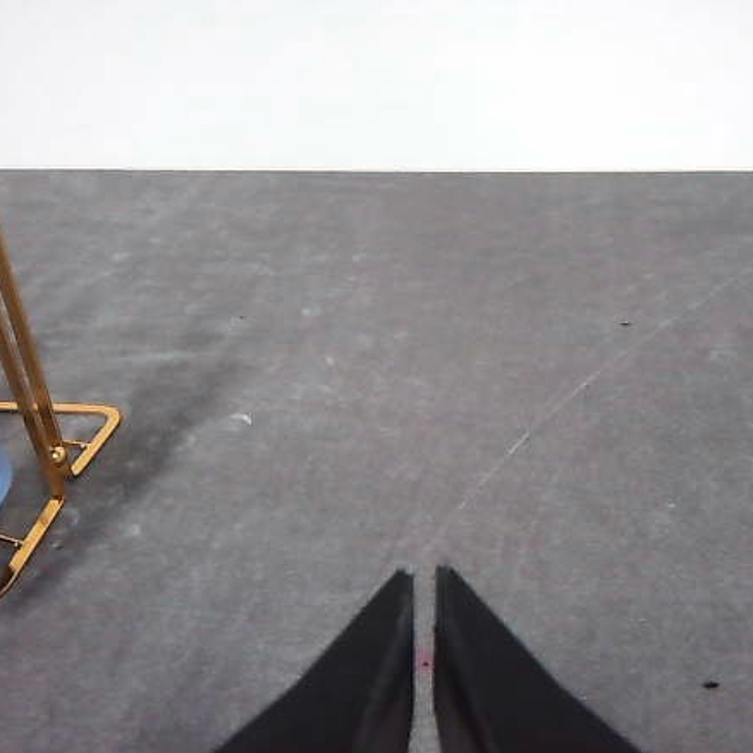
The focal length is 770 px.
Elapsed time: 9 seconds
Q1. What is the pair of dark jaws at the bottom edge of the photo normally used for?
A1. They are normally used for grasping and holding objects.

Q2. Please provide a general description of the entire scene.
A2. The photo shows a mostly bare, dark grey surface with faint marks and scratches, and a plain white area beyond it. A gold-coloured metal frame is partly visible at the left edge, with a small part of something blue beside it. Two dark gripper fingers extend into view from the bottom.

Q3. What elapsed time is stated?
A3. 9 seconds

Q4. how far forward must the claw go to be level with the rack at column 4, row 342
Measure in cm. Round it.
A4. 17

Q5. sideways offset the rack at column 4, row 342 vs gripper
Measure in cm. Round it.
A5. left 15

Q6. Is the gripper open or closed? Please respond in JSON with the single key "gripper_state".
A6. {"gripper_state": "closed"}

